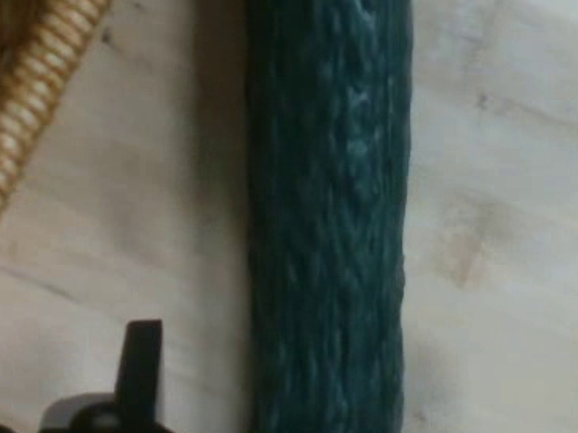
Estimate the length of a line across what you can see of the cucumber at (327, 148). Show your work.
True size ≈ 3.5 cm
Endpoints: (249, 150), (409, 146)
Apparent size = √((409 - 249)² + (150 - 146)²) = 160 px
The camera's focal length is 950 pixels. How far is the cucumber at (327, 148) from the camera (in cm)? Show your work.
Distance = focal length · true size / apparent size = 950 · 3.5 / 160 = 20.8 cm
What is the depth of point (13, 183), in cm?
16.3
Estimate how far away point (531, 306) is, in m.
0.24
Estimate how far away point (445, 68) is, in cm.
23.8
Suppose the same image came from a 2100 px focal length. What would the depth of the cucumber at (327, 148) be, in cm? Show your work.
Distance = focal length · true size / apparent size = 2100 · 3.5 / 160 = 45.9 cm
